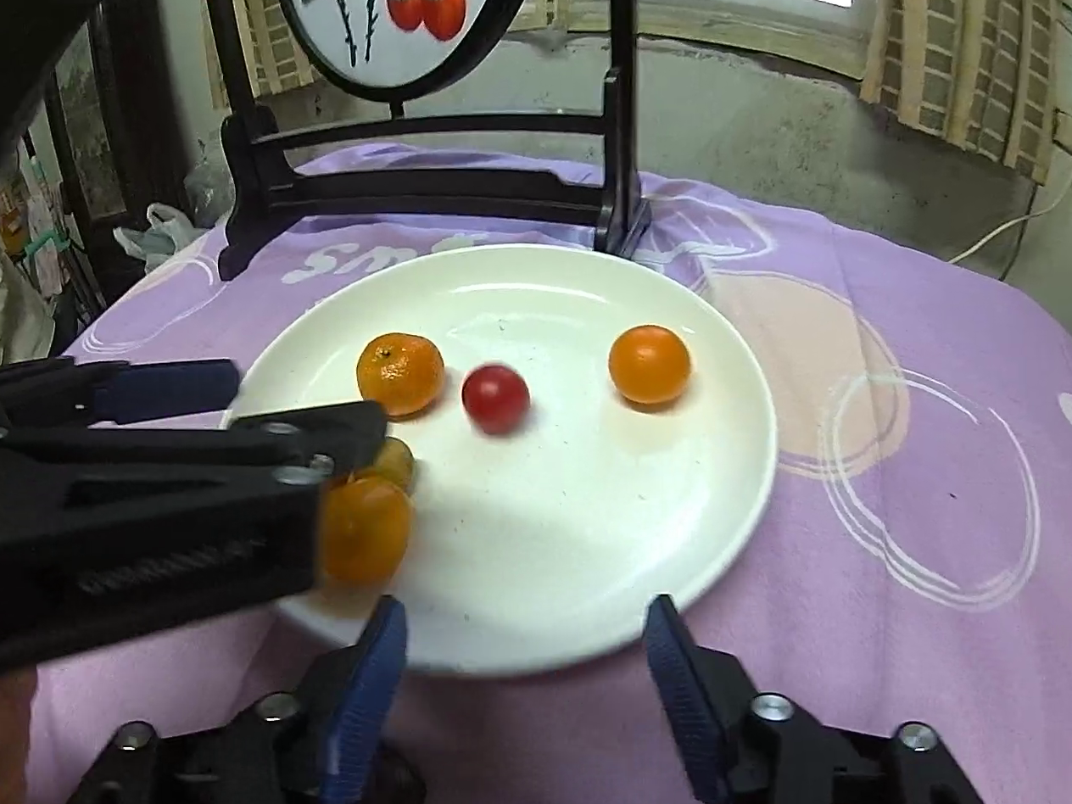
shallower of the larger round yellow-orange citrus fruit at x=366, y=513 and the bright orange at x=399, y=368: the larger round yellow-orange citrus fruit
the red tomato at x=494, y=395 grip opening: 3 centimetres
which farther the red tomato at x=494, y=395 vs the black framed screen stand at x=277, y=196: the black framed screen stand
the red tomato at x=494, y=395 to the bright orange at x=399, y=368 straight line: 5 centimetres
